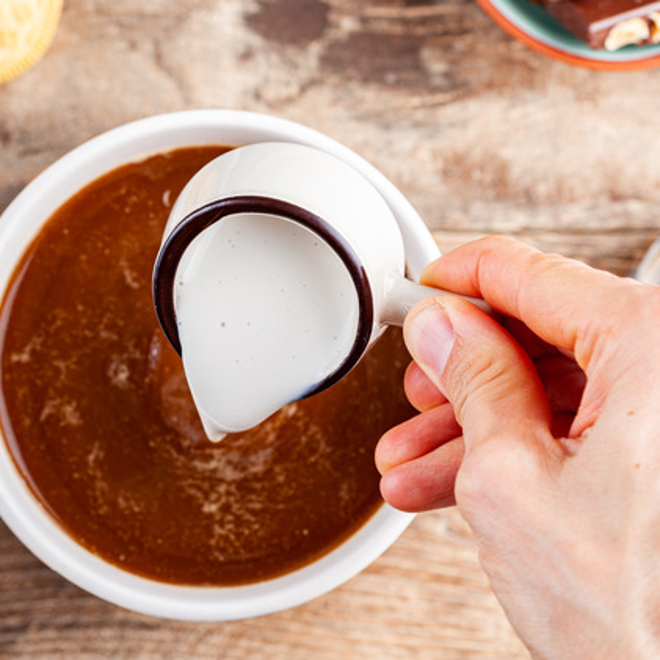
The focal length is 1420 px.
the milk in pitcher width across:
41 millimeters
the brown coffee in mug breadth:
108 millimeters
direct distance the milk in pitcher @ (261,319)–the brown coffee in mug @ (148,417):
62 millimeters
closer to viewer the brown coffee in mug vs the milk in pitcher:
the milk in pitcher
